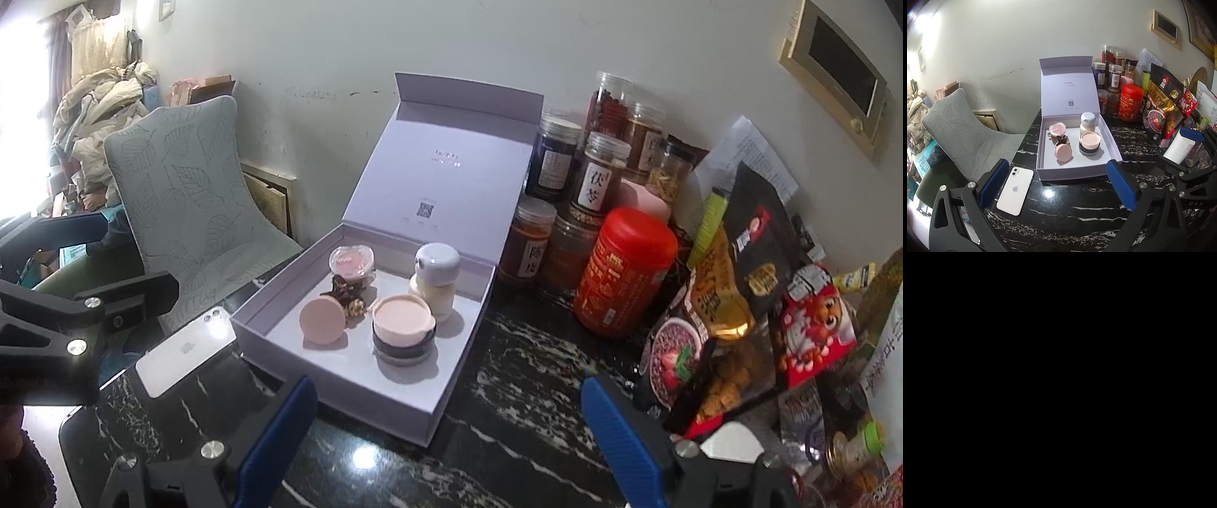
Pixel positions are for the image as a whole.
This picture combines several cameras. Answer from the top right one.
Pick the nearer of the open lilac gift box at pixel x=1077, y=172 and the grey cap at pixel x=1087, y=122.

the open lilac gift box

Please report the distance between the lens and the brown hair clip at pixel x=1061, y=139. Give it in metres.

0.372 metres

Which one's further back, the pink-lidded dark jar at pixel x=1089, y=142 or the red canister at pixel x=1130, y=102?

the red canister

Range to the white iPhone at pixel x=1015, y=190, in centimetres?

27.1 centimetres

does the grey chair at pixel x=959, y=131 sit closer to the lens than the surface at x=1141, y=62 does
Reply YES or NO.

NO

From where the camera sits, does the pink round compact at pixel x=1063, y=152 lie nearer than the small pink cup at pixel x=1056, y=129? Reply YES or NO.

YES

